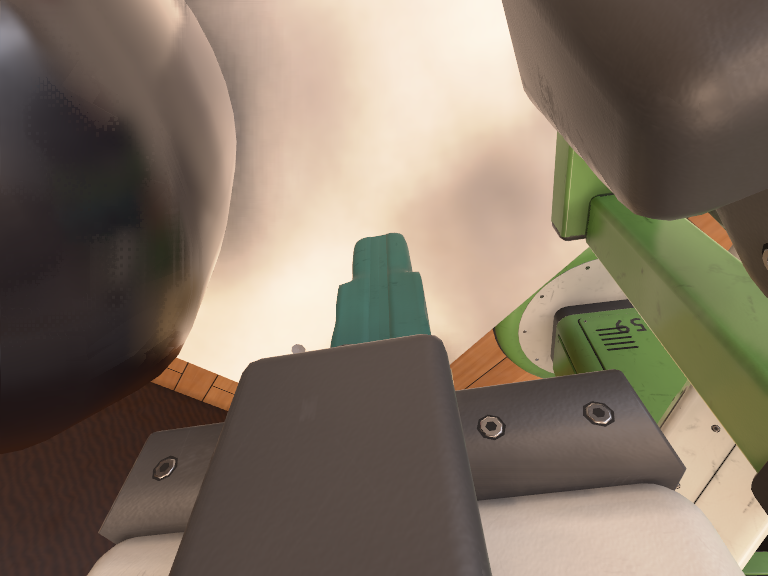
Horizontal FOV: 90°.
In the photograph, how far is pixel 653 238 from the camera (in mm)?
156

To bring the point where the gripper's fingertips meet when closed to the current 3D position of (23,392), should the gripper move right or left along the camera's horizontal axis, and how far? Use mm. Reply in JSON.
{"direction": "left", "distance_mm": 120}

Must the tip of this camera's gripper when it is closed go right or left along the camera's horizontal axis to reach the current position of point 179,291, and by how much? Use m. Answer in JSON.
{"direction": "left", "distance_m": 0.083}

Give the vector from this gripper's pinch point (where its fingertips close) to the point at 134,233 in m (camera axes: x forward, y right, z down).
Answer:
(-0.033, -0.082, -0.008)

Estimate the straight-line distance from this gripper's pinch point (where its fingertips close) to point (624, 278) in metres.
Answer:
0.106

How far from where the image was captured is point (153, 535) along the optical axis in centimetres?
6.5

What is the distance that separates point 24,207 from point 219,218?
89 millimetres

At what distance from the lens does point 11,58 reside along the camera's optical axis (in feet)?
0.303

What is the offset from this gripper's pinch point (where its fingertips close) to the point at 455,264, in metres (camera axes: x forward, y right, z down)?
(0.170, 0.061, -0.010)

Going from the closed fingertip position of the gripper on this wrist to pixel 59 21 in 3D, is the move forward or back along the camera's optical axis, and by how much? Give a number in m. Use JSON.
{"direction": "back", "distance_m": 0.059}

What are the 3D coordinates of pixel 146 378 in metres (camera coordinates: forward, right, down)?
(0.184, -0.115, 0.044)

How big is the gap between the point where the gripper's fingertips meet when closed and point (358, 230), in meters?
0.160

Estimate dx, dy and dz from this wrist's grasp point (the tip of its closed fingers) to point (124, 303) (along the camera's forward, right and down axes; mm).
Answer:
(-25, -91, 15)

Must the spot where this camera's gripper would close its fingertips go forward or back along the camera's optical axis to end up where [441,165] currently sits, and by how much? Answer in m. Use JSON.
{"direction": "forward", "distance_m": 0.119}

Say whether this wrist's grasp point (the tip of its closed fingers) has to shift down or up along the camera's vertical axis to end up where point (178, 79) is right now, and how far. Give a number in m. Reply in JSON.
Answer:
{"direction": "up", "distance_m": 0.070}

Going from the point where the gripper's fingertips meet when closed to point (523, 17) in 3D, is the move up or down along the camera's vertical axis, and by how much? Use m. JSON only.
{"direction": "up", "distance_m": 0.049}

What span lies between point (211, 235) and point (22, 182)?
0.077 metres

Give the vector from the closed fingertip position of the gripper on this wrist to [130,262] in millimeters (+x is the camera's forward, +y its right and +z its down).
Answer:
(-30, -85, 1)

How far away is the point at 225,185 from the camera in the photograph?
192 mm

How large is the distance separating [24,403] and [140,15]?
0.456ft
